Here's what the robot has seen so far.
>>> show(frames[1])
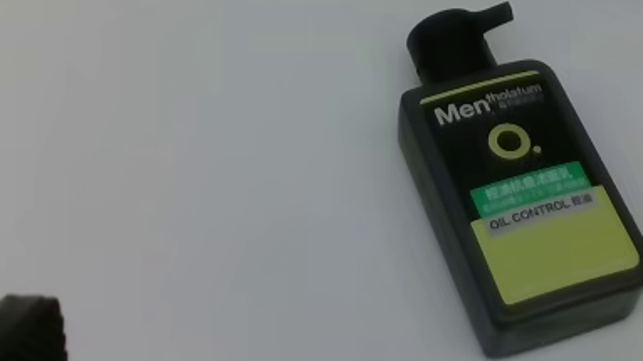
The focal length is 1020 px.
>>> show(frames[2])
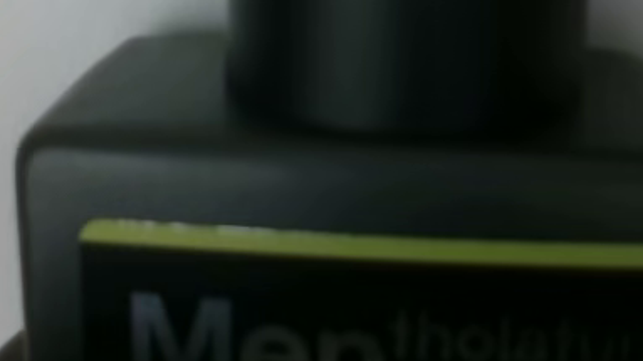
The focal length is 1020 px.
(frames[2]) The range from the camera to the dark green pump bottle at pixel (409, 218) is 6.3 cm.
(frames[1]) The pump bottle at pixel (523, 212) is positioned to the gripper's right.
